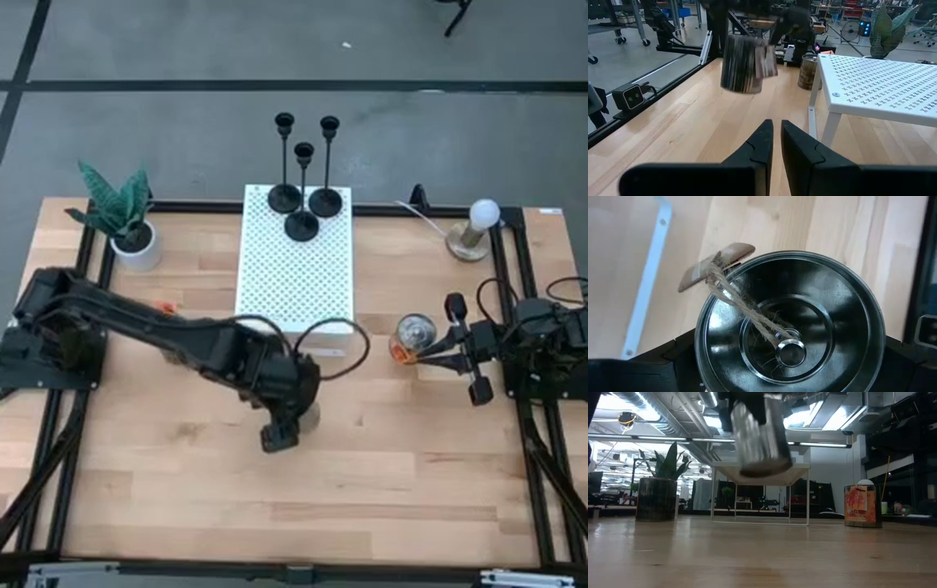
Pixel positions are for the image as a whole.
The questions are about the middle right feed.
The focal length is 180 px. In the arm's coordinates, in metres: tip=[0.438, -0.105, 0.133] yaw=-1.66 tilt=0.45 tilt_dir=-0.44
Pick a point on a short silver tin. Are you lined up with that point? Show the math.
Short silver tin: at (790, 321)
Going straight down, the gripper lands at: (780, 326)
Error right in the image ~ -0.001 m
Error up in the image ~ 0.005 m
Image right, in the arm's axes = (cos(yaw), sin(yaw)) = (cos(-1.66), sin(-1.66)) = (-0.089, -0.996)
Image up, in the arm's axes = (-sin(yaw), cos(yaw)) = (0.996, -0.089)
Move = error right * image right + error up * image up = -0.001 * (-0.089, -0.996) + 0.005 * (0.996, -0.089) = (0.005, 0.001) m
New position = tip + move = (0.438, -0.105) + (0.005, 0.001) = (0.443, -0.104) m
Length of the move = sqrt(0.005**2 + 0.001**2) = 0.005 m
Lined up (within 0.02 m)? 0.005 < 0.02, so yes
